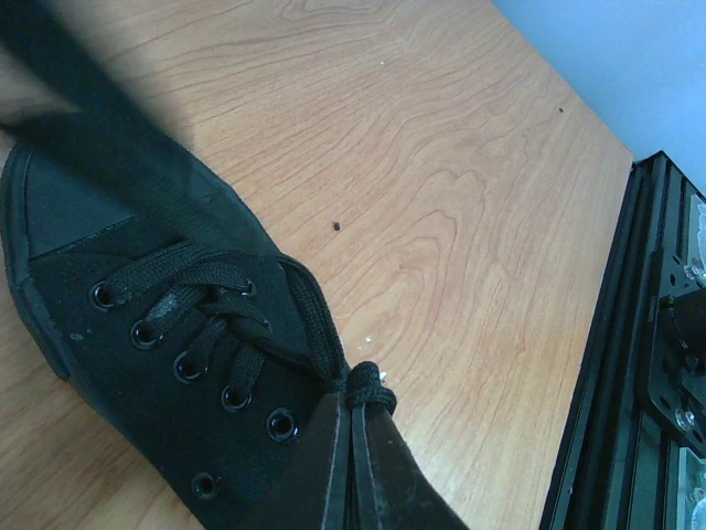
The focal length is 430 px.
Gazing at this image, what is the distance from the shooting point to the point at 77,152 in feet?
0.458

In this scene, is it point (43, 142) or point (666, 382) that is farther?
point (666, 382)

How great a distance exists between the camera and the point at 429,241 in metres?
0.274

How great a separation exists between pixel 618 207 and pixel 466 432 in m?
0.338

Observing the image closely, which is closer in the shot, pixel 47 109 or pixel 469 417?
pixel 47 109

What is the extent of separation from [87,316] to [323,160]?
16.5 cm

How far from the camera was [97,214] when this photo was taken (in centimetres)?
13.5

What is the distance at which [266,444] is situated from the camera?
124mm

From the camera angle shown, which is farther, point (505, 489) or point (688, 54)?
point (688, 54)

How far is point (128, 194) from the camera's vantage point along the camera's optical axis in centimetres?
14.2

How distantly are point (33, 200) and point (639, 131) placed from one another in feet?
2.207

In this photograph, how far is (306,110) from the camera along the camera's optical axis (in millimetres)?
269

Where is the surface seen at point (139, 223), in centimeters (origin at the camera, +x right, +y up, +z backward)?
(-6.8, 1.4, -14.0)

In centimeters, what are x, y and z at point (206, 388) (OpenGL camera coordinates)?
(-4.2, -3.6, -12.8)

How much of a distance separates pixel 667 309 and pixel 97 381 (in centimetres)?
41.4

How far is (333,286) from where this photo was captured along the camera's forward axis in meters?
0.223

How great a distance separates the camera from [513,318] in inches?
11.12
